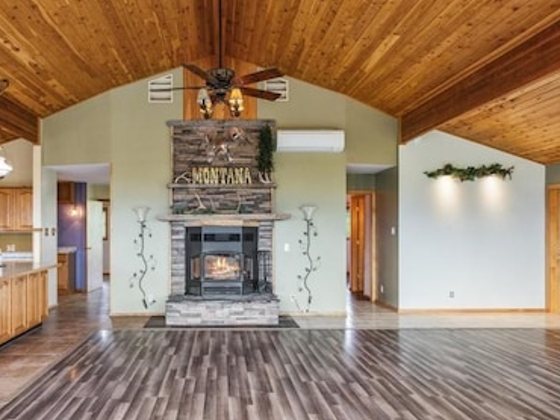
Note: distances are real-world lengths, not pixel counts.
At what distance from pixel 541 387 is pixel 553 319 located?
364 cm

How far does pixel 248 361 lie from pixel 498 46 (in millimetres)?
4215

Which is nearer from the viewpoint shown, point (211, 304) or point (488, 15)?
point (488, 15)

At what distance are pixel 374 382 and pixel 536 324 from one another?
401 cm

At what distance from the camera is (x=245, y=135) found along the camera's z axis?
24.3 ft

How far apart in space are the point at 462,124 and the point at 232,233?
3817 millimetres

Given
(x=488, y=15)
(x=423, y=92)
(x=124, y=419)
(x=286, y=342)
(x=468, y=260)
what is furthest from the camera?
(x=468, y=260)

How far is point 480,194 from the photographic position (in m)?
7.84

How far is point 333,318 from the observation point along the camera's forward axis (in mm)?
7170

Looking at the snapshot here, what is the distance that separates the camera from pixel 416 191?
7.75 metres

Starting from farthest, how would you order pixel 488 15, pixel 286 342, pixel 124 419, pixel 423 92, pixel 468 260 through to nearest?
pixel 468 260
pixel 423 92
pixel 286 342
pixel 488 15
pixel 124 419

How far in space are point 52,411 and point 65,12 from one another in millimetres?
4011

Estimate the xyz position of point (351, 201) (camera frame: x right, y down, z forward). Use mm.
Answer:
(1574, -167, 10457)

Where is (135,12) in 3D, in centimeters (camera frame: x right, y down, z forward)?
(-175, -235, 523)

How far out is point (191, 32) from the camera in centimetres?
629

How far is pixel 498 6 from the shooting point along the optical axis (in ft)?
14.3

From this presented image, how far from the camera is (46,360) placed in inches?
171

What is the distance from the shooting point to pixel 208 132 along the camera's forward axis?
7.30m

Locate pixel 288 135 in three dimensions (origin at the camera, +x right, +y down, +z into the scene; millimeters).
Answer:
(90, -1191, 7274)

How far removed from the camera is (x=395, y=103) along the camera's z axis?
726cm

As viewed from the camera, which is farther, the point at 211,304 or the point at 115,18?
the point at 211,304

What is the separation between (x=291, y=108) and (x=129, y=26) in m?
2.97
